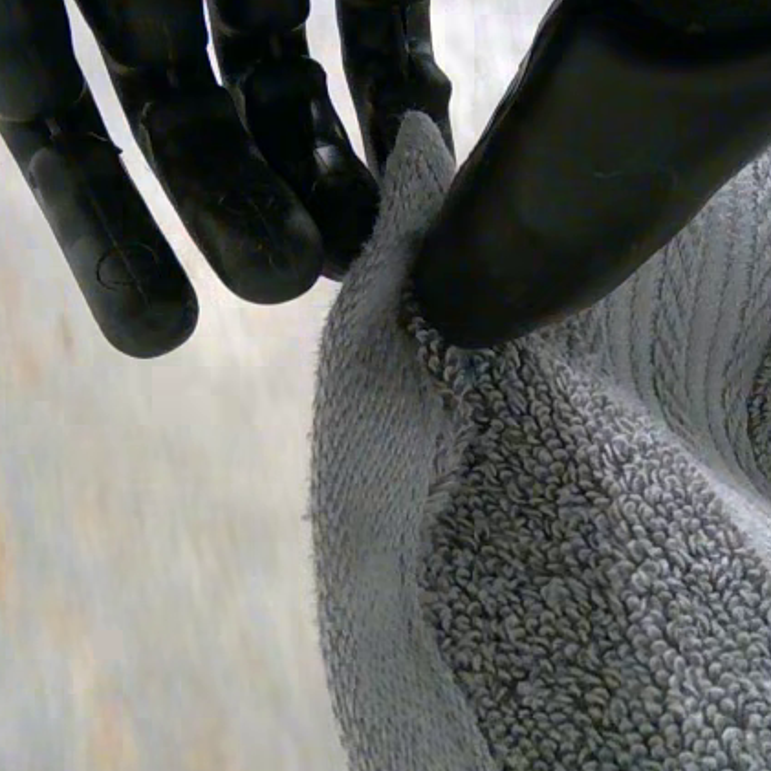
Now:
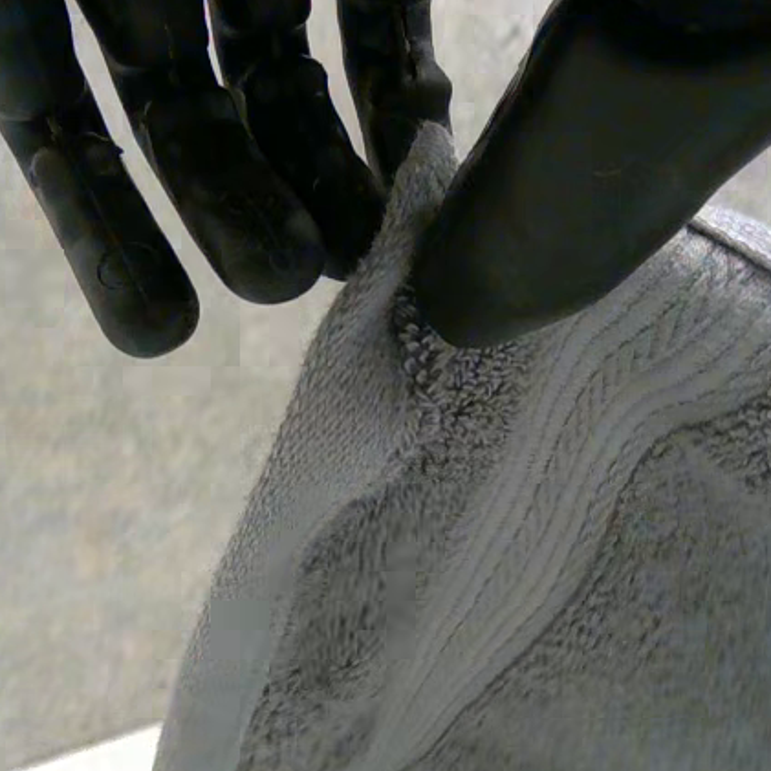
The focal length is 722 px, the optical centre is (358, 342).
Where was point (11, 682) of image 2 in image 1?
out of view
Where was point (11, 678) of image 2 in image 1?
out of view
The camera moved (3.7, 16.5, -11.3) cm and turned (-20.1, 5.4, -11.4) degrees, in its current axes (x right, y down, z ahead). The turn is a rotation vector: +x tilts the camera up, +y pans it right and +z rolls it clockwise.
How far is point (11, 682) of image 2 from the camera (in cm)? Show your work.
Match in image 1: out of view, so can't triangulate
Depth ≈ 55.9 cm
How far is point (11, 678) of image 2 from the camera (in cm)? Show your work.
Match in image 1: out of view, so can't triangulate
Depth ≈ 55.9 cm
